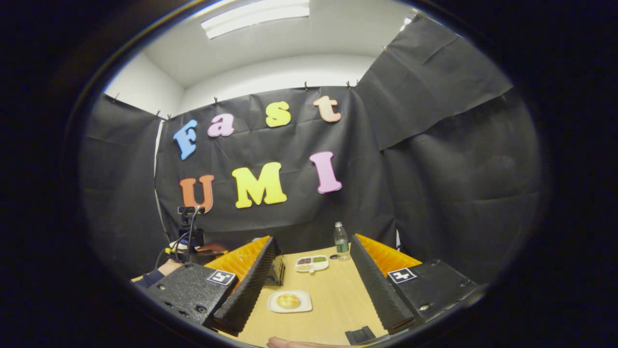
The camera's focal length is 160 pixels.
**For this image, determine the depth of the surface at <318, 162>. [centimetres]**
104

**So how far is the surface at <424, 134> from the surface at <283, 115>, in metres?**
0.99

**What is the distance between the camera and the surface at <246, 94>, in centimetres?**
124

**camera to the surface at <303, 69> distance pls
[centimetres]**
141

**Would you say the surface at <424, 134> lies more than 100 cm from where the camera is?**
No.

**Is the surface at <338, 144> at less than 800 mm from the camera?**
No.

